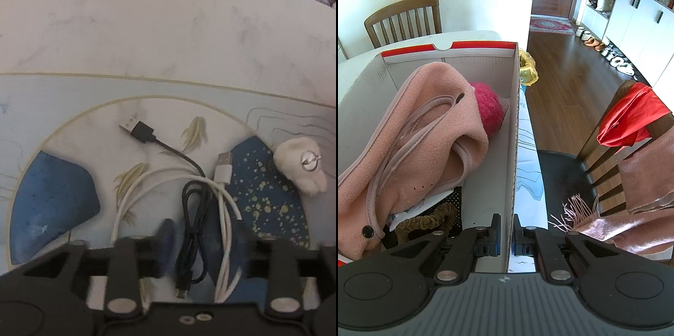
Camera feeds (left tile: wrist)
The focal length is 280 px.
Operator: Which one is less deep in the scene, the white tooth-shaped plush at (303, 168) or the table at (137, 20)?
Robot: The white tooth-shaped plush
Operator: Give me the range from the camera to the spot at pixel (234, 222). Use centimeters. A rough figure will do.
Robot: 19 centimeters
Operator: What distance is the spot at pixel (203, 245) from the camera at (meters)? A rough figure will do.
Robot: 0.19 meters
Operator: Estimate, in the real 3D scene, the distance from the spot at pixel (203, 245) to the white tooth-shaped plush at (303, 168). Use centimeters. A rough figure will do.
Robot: 10 centimeters
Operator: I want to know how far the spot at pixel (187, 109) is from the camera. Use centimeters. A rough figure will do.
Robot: 23 centimeters
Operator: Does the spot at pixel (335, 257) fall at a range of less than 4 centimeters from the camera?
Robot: No
